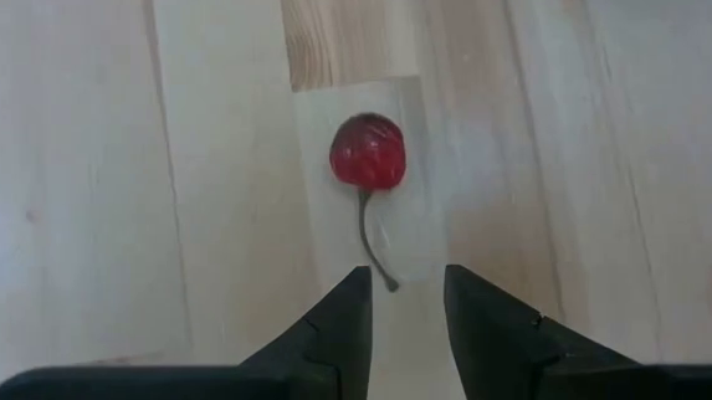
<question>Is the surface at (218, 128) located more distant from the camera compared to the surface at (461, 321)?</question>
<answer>Yes.</answer>
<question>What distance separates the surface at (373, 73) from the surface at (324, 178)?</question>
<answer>Around 39 millimeters.</answer>
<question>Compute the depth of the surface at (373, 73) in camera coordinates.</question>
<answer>Around 138 millimeters.</answer>
